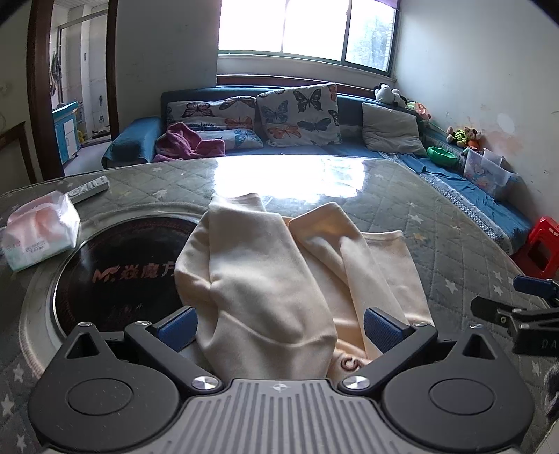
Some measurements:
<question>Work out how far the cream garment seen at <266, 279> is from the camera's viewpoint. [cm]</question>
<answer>The cream garment seen at <266, 279> sits about 24.7 cm away.</answer>
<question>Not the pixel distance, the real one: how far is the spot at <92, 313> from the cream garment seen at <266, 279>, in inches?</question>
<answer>Approximately 7.6 in.</answer>
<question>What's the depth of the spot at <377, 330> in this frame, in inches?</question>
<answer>Estimated at 4.5 in.</answer>
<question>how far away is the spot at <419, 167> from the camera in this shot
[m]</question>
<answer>Roughly 1.621 m from the viewpoint.</answer>
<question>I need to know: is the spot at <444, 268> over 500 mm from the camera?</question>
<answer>no</answer>
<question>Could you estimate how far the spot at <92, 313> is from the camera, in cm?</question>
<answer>It's 21.6 cm away.</answer>
